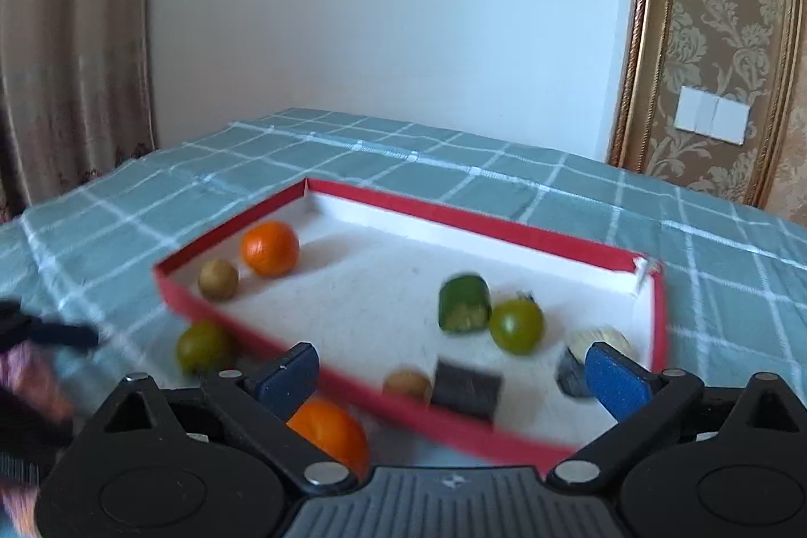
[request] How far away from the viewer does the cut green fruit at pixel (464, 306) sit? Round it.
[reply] 25 centimetres.
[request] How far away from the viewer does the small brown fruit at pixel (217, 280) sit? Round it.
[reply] 26 centimetres.
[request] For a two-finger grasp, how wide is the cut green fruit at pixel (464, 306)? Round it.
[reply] 3 centimetres.
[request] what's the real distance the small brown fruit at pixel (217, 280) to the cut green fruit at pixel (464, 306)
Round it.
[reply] 17 centimetres.
